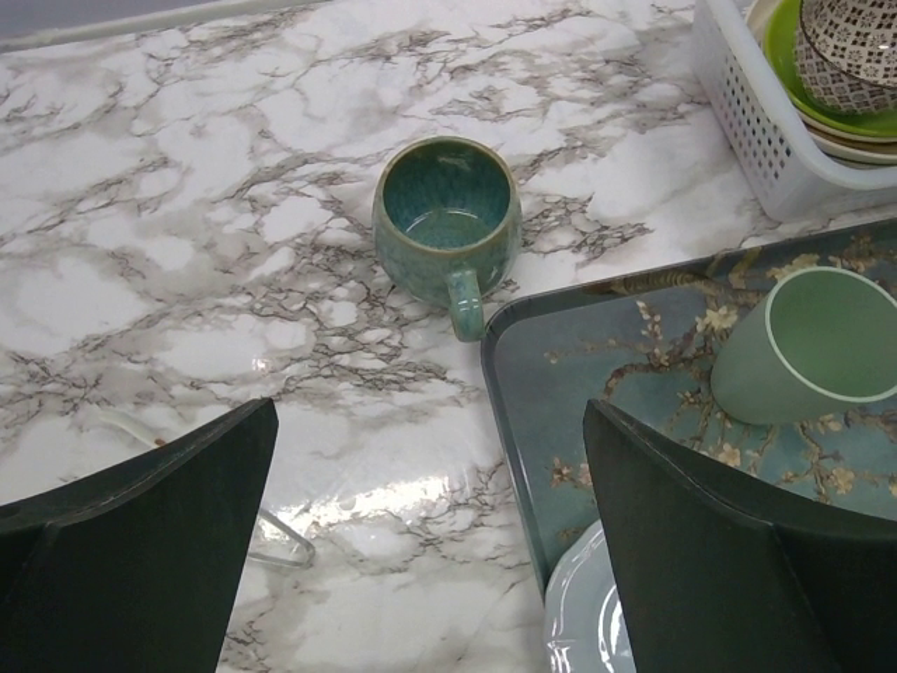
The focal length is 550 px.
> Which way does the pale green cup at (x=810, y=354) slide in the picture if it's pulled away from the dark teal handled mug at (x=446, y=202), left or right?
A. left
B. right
B.
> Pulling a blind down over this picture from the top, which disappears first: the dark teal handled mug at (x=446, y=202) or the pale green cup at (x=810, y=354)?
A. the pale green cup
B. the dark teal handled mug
B.
